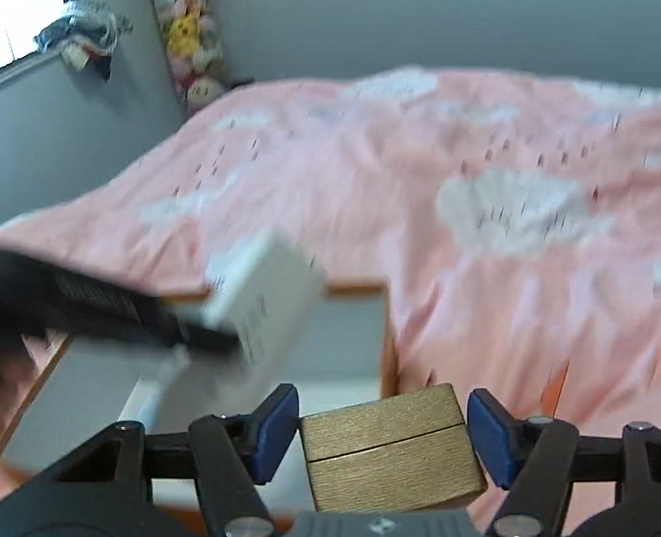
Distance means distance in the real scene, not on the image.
[request] Now find how far the spot at pixel (514, 443) is from the spot at pixel (207, 403). Roughly is fine. Tell me briefly.
[reply] It's about 8 inches.
[request] What's the range from the camera to the spot at pixel (301, 391)? Roughly is fine. Tell me briefly.
[reply] That's 18 inches.
[request] I need to know if the spot at pixel (417, 333) is closer than 7 inches to the camera. Reply YES or NO.
[reply] NO.
[request] the depth at the spot at pixel (337, 348)? Roughly is fine. Tell me briefly.
[reply] It's about 17 inches away.
